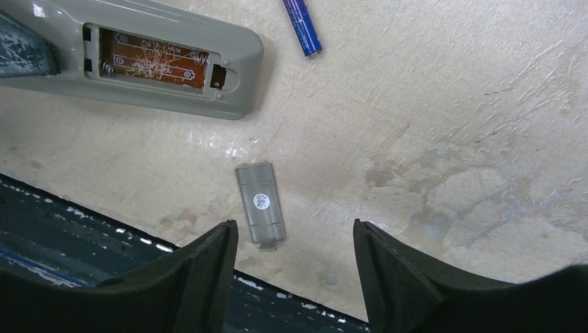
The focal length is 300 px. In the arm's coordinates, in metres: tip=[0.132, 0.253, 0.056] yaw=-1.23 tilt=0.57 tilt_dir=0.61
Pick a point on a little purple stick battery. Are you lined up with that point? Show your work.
Little purple stick battery: at (307, 39)
Where the gripper would land: (308, 193)
Gap right in the picture: about 0.001 m
Gap up in the picture: about 0.089 m
Picture right, in the arm's axes = (cos(yaw), sin(yaw)) = (cos(-1.23), sin(-1.23)) = (0.334, -0.942)
Picture up, in the arm's axes = (-sin(yaw), cos(yaw)) = (0.942, 0.334)
Move = gap right * picture right + gap up * picture up = 0.001 * (0.334, -0.942) + 0.089 * (0.942, 0.334) = (0.084, 0.029) m
New position = tip + move = (0.132, 0.253) + (0.084, 0.029) = (0.216, 0.282) m
Distance to move = sqrt(0.084^2 + 0.029^2) = 0.089 m
Lined up (within 0.02 m)? 0.089 >= 0.02, so no
